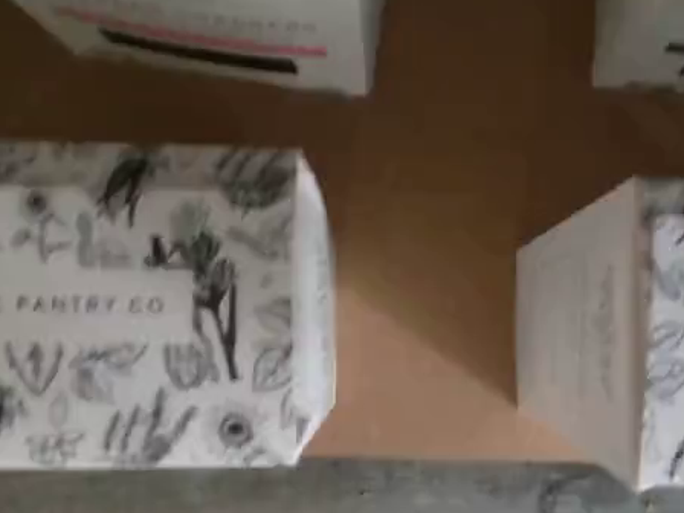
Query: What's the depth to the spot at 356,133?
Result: 373 mm
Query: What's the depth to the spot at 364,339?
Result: 369 mm
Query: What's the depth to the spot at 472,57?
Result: 373 mm
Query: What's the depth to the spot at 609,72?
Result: 354 mm
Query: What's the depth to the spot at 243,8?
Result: 283 mm
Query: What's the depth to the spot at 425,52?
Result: 374 mm
